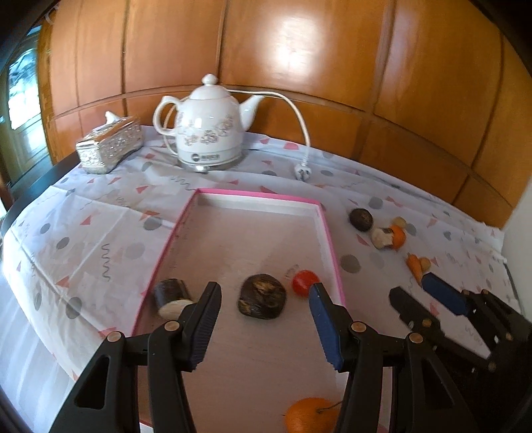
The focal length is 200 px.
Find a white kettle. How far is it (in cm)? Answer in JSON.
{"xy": [211, 121], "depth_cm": 32.5}
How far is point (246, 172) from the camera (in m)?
0.39
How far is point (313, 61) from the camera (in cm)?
33.3
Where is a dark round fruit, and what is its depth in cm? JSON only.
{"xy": [361, 218], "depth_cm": 30.1}
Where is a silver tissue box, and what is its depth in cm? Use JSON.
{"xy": [111, 142], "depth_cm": 35.2}
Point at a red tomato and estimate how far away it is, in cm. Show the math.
Location: (302, 281)
Opposite edges: (295, 293), (312, 271)
Size in pixels = sqrt((312 - 295)**2 + (293 - 271)**2) = 28 px
True size ~ 2.8 cm
Depth = focal length * true size / size in pixels = 200 * 2.8 / 28 = 20.0 cm
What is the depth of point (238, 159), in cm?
43.4
